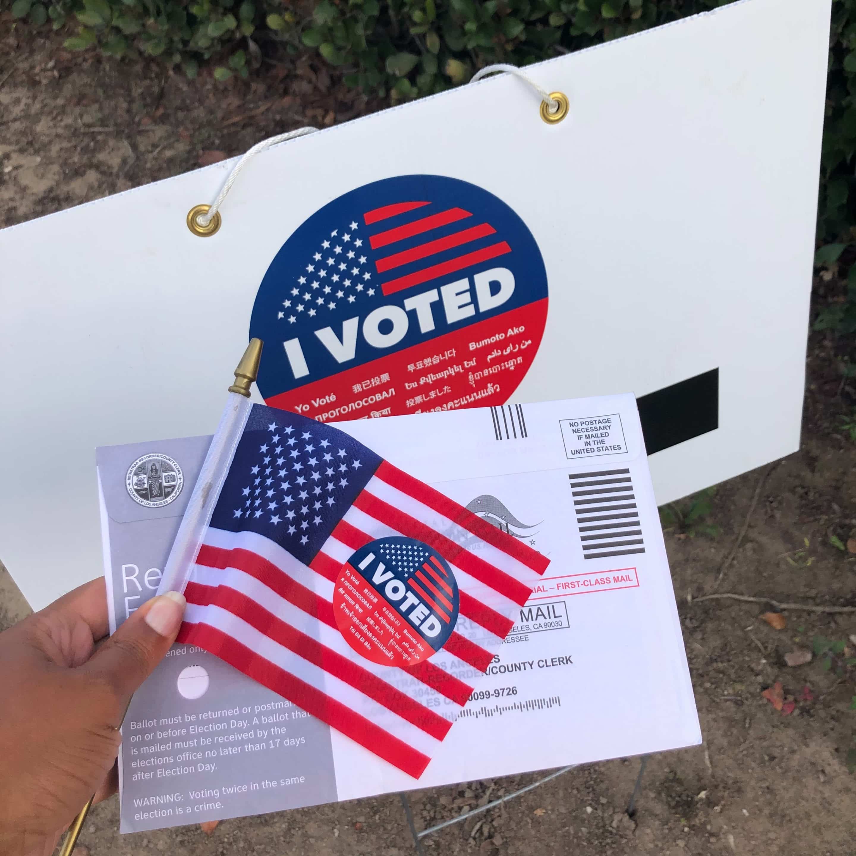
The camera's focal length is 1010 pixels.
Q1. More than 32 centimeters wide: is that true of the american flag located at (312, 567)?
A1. no

